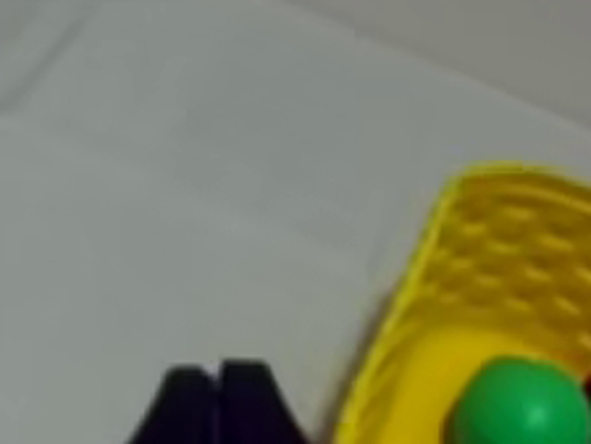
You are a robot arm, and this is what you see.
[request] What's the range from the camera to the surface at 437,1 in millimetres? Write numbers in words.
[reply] six hundred forty-one millimetres
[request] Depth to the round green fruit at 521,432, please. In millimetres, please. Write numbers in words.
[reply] four hundred twenty-six millimetres
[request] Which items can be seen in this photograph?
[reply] A yellow basket, a round green object inside it, part of a dark red item at the right edge, a pale grey-white surface and the dark tips of a gripper are visible.
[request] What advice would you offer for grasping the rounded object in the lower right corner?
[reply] Open the jaws wide, approach the green object from above so as to clear the basket's rim, and grip it gently so that it does not roll away.
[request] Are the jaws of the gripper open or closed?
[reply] They appear closed.
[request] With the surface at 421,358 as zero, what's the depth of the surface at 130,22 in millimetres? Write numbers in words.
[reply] one hundred twenty millimetres
